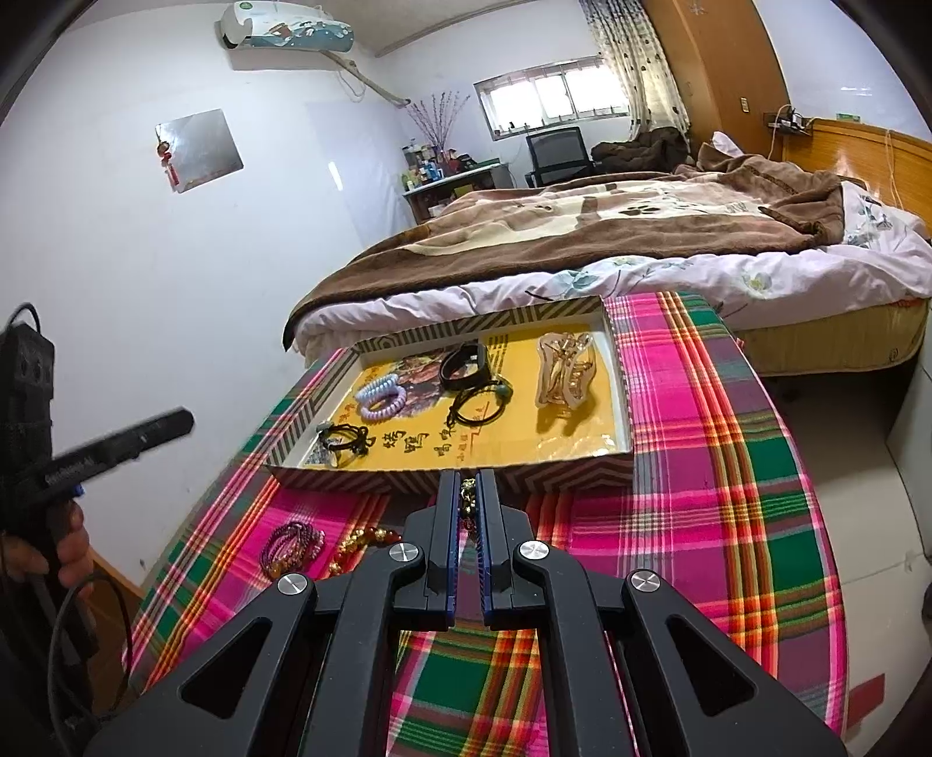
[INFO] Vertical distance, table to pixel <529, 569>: 13 centimetres
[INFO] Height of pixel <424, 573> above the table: 13 centimetres
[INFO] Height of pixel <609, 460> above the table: 3 centimetres
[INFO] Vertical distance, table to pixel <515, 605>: 13 centimetres
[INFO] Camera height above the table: 20 centimetres
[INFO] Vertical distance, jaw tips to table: 10 centimetres
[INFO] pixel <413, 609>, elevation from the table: 13 centimetres
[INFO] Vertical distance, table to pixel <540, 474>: 2 centimetres
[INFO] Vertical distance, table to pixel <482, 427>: 0 centimetres
